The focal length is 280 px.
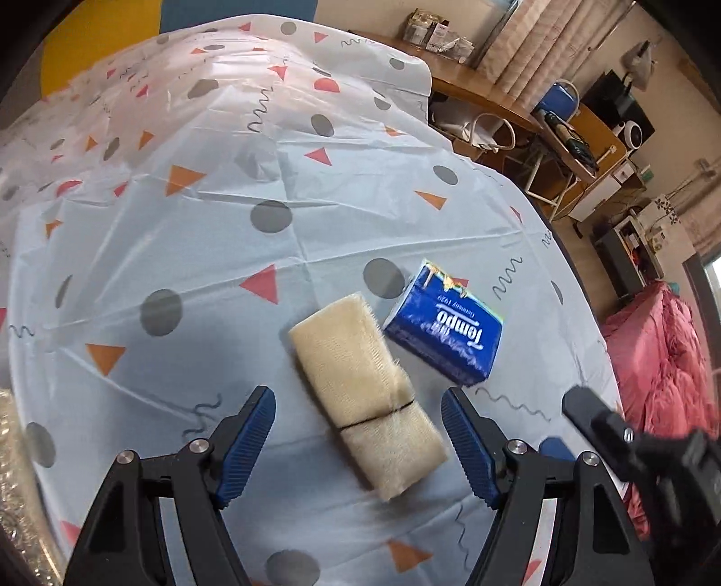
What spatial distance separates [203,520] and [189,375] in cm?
10.9

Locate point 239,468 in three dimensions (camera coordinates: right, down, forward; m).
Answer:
(-0.038, 0.050, 0.074)

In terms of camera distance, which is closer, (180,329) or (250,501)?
(250,501)

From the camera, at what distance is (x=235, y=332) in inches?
5.94

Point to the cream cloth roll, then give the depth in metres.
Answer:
[367, 396], 0.136 metres

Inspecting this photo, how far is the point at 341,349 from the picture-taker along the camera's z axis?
14.1 centimetres

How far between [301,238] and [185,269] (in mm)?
83

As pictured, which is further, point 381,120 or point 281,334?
point 381,120

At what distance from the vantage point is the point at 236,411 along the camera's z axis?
0.442 feet

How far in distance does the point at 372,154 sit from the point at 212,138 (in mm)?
157

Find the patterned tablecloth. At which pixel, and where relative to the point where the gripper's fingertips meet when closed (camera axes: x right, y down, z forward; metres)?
[180,234], offset (-0.124, -0.091, 0.029)

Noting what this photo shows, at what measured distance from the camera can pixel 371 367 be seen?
13.8 cm

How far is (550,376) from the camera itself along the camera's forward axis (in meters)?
0.206

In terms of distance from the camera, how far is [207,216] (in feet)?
0.557

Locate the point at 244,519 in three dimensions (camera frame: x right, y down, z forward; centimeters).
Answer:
(-6.2, 11.2, 11.1)

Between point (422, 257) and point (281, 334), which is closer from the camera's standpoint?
point (281, 334)

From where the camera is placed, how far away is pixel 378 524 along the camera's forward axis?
0.128m

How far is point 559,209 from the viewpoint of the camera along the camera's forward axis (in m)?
1.310

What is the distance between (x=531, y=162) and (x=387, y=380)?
60.56 inches
